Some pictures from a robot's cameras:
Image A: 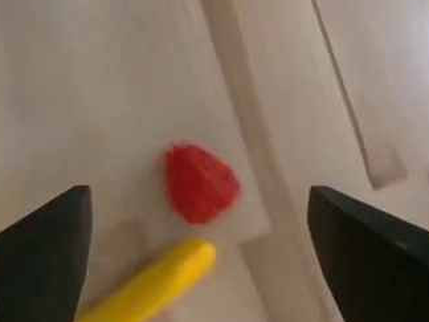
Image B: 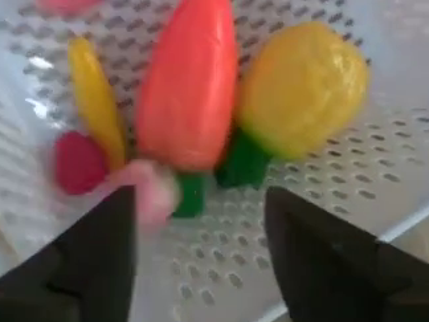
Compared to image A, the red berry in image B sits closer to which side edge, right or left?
left
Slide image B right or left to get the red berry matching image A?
right
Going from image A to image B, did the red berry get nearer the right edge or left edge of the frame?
left edge
